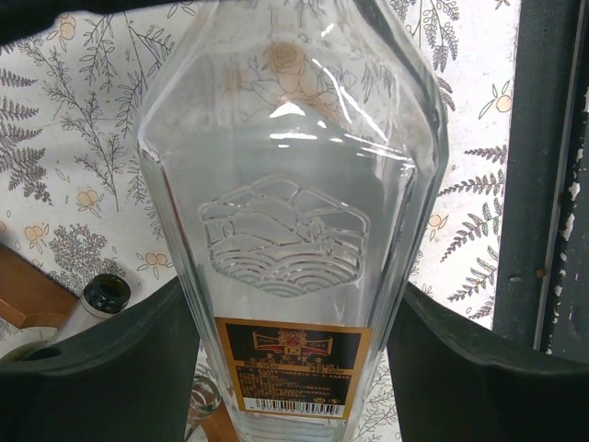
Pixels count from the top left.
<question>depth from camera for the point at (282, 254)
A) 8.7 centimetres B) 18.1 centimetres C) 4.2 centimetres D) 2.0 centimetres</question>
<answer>A)</answer>
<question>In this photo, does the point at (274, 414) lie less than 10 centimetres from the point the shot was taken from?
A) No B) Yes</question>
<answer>A)</answer>
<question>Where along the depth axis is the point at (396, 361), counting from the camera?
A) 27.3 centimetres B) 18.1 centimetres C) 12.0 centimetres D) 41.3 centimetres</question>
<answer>C)</answer>
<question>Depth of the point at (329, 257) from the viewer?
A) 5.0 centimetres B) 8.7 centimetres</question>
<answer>B)</answer>
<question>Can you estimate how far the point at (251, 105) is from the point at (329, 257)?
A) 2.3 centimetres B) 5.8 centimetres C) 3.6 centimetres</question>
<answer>C)</answer>
